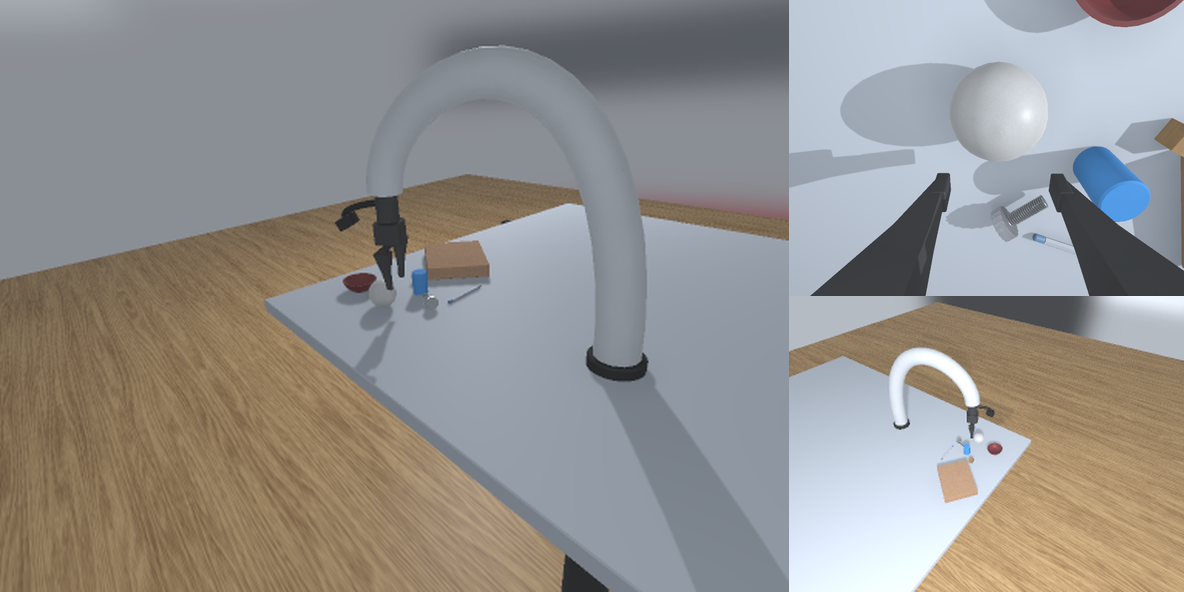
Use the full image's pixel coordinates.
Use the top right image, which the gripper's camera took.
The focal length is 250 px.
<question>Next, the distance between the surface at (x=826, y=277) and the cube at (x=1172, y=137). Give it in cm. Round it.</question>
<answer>approx. 35cm</answer>
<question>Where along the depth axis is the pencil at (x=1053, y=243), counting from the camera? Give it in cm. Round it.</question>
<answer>approx. 24cm</answer>
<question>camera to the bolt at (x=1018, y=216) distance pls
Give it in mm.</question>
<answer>approx. 211mm</answer>
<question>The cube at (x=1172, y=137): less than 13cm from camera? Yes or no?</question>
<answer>no</answer>
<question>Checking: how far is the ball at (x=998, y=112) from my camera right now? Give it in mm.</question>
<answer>approx. 126mm</answer>
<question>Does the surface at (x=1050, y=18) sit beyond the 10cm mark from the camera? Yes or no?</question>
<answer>yes</answer>
